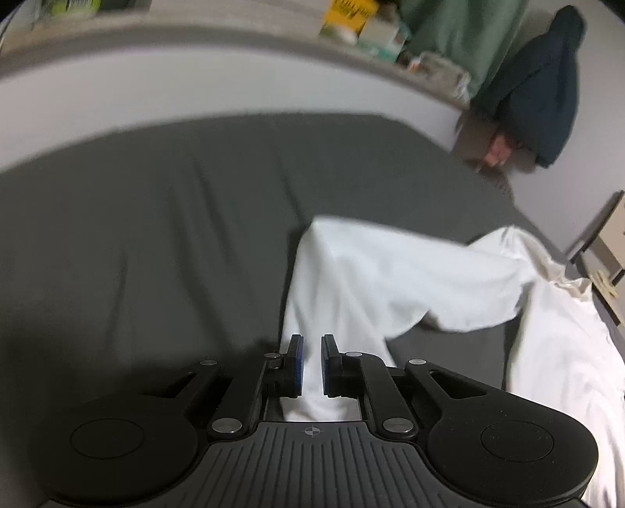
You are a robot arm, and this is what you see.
What depth does the camera see the spot at pixel (x=357, y=154) at? Answer in a sentence. The depth of the spot at pixel (x=357, y=154) is 420 millimetres.
depth from camera for the spot at pixel (x=261, y=175)
Answer in a sentence. The depth at the spot at pixel (x=261, y=175) is 299 millimetres.
Let me know how far beyond the spot at pixel (x=124, y=150) the spot at pixel (x=340, y=179) sits along the viewing direction. Answer in a sentence. In this image, the spot at pixel (x=340, y=179) is behind the spot at pixel (x=124, y=150) by roughly 87 millimetres.
Compared with the spot at pixel (x=211, y=277), is the spot at pixel (x=266, y=81) farther from the camera? Yes.
Please compute the straight-line distance between the spot at pixel (x=266, y=81) and the spot at pixel (x=211, y=277). Answer in a sentence. In the real scene, the spot at pixel (x=266, y=81) and the spot at pixel (x=211, y=277) are separated by 462 millimetres, point to point.
